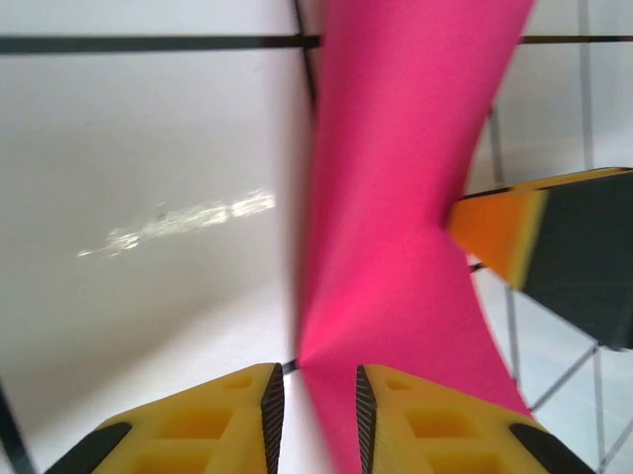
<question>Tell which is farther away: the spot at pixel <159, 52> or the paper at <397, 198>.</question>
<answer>I'd go with the paper at <397, 198>.</answer>
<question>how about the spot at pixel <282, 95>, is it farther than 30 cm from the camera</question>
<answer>no</answer>
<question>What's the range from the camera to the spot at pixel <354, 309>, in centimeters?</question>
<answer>Roughly 14.0 cm.</answer>
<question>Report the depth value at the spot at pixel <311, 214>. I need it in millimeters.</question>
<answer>That's 127 mm.</answer>
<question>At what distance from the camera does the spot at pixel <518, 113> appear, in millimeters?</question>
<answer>About 192 mm from the camera.</answer>
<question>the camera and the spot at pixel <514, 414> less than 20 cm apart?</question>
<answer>yes</answer>
